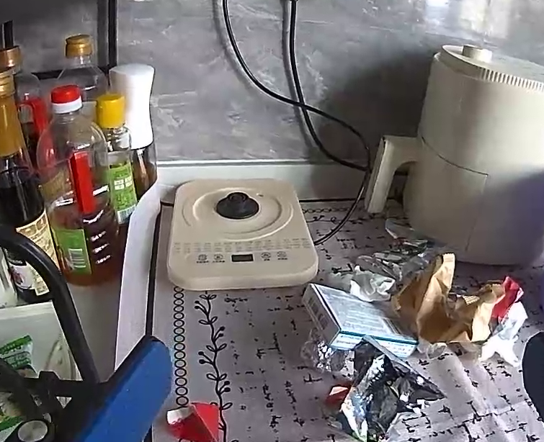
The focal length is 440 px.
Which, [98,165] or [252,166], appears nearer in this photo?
[98,165]

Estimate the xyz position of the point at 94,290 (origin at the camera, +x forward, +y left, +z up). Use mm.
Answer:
(474, 204, -78)

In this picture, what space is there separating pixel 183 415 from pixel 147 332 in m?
0.120

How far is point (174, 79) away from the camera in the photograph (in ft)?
1.902

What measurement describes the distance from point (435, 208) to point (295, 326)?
0.232 metres

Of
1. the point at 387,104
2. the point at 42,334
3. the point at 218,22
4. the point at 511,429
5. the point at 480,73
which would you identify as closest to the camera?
the point at 511,429

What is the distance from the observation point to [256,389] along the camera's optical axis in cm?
37.5

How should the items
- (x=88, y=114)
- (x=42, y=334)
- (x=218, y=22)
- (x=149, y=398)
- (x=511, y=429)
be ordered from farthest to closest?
(x=218, y=22) → (x=88, y=114) → (x=42, y=334) → (x=511, y=429) → (x=149, y=398)

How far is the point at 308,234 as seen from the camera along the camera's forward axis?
1.763 ft

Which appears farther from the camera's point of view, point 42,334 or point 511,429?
point 42,334

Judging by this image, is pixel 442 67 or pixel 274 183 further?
pixel 274 183

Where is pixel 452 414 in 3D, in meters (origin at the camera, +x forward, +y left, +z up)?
(0.343, -0.155, -0.174)

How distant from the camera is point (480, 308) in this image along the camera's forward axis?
363 millimetres

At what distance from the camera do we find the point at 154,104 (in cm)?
59.5

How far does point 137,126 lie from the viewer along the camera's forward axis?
0.537 meters

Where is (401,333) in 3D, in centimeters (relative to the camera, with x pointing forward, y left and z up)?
(39.8, -12.1, -10.8)

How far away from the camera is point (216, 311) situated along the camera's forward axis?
0.460 m

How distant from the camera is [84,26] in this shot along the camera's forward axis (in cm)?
51.2

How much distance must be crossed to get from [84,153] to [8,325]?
0.192 m

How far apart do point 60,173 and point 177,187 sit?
24.8 cm

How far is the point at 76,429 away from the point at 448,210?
1.657 feet

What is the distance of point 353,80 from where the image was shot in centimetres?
61.4

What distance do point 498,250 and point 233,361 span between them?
14.01 inches
